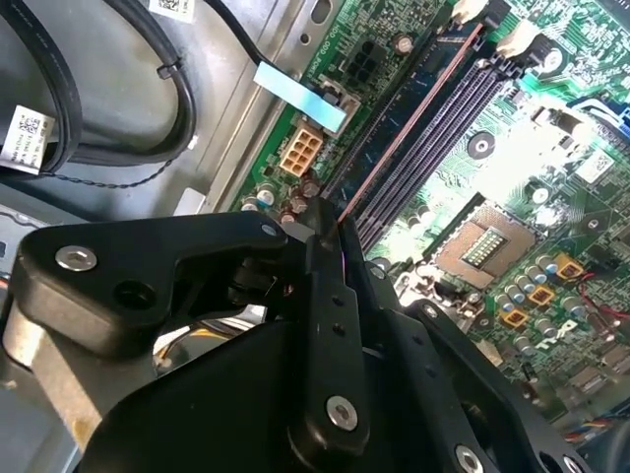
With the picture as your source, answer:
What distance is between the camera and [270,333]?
0.273 feet

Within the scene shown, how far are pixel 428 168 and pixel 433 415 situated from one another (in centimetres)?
11.7

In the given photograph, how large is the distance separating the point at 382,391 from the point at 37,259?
68mm

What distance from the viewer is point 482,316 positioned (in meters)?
0.217

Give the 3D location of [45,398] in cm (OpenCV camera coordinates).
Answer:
(-4.8, 2.9, 6.9)

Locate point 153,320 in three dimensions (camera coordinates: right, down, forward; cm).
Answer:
(-2.7, 1.4, 6.6)

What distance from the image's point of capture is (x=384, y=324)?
0.311 ft

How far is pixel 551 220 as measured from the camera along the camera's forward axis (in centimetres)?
18.6

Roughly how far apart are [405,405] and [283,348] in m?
0.026

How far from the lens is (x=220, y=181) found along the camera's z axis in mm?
183

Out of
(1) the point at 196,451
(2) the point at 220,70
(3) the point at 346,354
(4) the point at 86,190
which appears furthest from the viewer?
(4) the point at 86,190

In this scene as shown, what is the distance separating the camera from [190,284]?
0.297 ft

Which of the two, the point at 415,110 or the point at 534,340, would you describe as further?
the point at 534,340

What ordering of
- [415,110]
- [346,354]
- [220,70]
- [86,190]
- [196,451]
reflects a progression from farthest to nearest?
[86,190] → [220,70] → [415,110] → [346,354] → [196,451]

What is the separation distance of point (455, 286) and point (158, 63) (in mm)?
176

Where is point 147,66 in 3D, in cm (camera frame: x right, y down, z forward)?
(-7.0, -7.1, 16.3)

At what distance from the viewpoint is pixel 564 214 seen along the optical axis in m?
0.184

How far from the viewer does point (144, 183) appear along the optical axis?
0.188m

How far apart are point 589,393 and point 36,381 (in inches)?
11.41

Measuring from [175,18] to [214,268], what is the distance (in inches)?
4.47

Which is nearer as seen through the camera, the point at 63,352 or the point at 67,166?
the point at 63,352

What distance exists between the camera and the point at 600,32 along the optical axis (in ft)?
0.474
